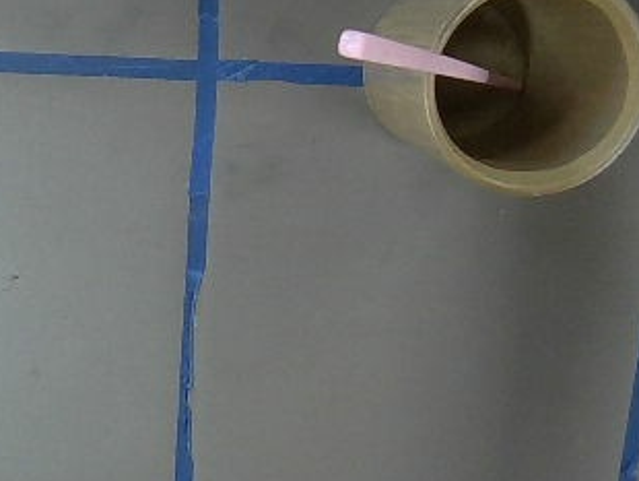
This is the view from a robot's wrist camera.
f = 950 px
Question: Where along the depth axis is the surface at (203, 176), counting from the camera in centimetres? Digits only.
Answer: 48

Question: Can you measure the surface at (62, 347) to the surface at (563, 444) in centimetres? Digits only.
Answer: 27

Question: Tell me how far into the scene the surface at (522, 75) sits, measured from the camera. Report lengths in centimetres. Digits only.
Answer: 47

